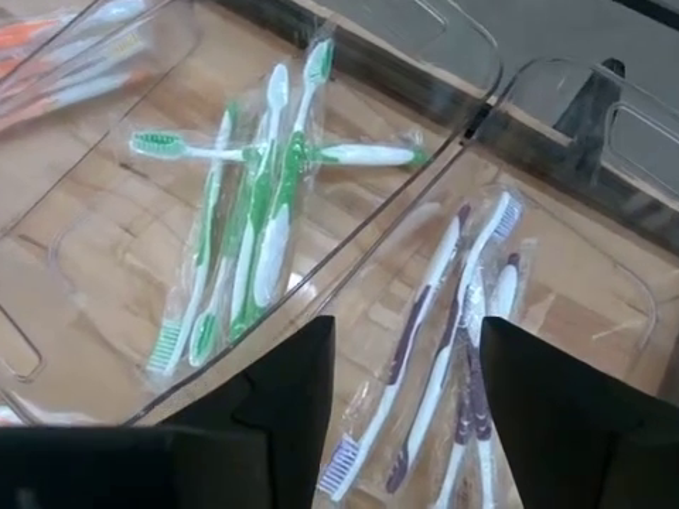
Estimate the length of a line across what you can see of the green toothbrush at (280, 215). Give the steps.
Actual size ≈ 18.4 cm
Edge pixels: (252, 321), (327, 40)
Size in pixels = sqrt((327 - 252)^2 + (321 - 40)^2) = 291 px
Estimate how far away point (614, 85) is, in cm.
28.8
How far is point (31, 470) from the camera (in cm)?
3.6
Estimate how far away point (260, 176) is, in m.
0.28
